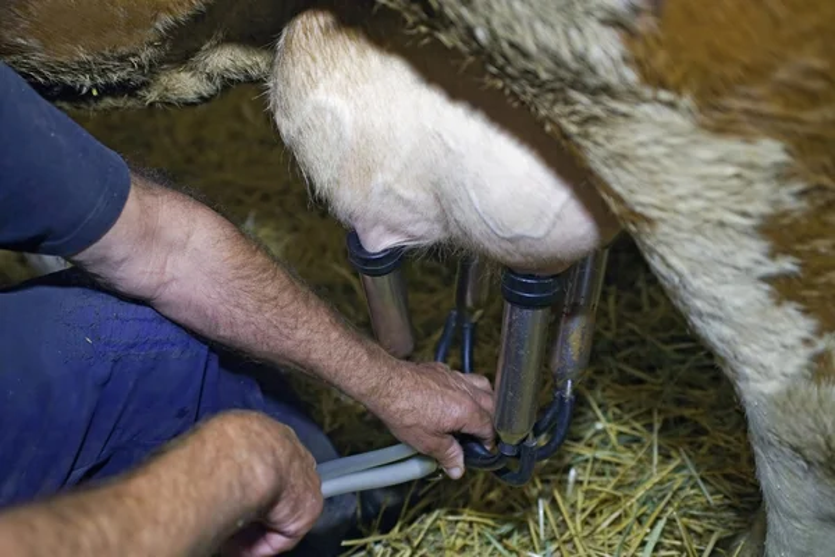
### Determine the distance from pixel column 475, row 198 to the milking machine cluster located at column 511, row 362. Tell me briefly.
It's about 0.18 m.

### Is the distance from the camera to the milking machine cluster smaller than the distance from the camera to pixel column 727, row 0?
No.

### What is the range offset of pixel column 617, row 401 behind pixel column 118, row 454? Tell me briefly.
0.27 m.

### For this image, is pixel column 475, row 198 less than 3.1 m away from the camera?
Yes.

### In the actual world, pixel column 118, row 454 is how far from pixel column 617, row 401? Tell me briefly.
About 0.53 m, straight-line.

